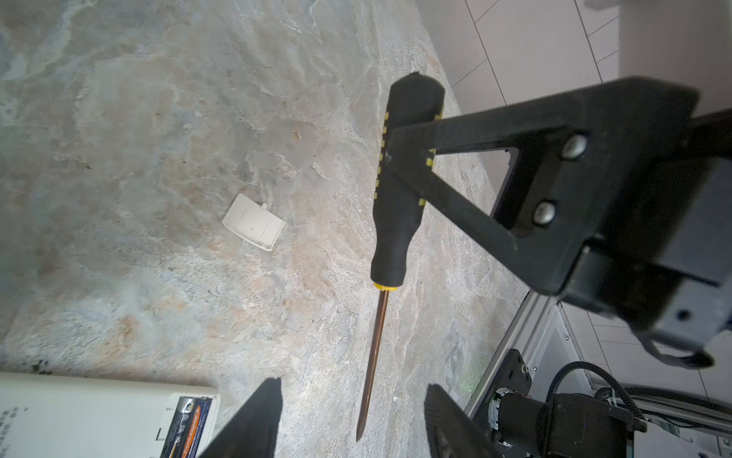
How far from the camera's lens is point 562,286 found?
90 mm

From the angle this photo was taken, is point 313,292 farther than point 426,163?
Yes

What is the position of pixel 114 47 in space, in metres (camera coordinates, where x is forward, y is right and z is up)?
(0.208, -0.194, 0.150)

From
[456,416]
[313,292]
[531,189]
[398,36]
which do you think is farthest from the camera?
[398,36]

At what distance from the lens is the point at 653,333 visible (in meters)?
0.073

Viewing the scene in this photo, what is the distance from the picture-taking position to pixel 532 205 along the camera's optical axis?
0.313 feet

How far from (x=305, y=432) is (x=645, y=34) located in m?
0.622

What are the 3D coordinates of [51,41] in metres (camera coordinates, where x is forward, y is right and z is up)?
(0.188, -0.222, 0.140)

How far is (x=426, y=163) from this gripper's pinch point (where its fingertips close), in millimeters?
92

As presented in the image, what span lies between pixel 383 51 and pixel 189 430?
0.472 meters

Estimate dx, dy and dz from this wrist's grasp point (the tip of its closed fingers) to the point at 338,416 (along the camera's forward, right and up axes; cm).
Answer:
(16.8, -1.4, -11.4)

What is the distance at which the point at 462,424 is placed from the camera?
0.070 meters

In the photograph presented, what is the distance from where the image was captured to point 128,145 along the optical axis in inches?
8.00

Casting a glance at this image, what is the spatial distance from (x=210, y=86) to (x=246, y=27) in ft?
0.272

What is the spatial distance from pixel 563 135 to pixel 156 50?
0.306m

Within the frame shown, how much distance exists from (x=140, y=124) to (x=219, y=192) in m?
0.075

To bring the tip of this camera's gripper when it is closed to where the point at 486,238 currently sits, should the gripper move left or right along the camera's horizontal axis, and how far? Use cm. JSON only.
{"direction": "right", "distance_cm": 5.2}

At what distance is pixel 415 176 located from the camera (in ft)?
0.360

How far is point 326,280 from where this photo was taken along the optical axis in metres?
0.278

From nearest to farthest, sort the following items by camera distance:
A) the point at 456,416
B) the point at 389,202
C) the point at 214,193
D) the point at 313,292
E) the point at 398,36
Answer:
the point at 456,416, the point at 389,202, the point at 214,193, the point at 313,292, the point at 398,36

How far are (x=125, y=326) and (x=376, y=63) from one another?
0.407 meters

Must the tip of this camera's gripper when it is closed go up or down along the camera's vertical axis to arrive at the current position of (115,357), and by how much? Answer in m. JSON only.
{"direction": "down", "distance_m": 0.024}

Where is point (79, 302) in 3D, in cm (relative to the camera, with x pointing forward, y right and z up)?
(17.6, -18.9, -3.7)

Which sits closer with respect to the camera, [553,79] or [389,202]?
[389,202]

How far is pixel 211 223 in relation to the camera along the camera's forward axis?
226 millimetres

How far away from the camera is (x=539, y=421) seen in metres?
0.325

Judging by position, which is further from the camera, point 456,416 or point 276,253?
point 276,253
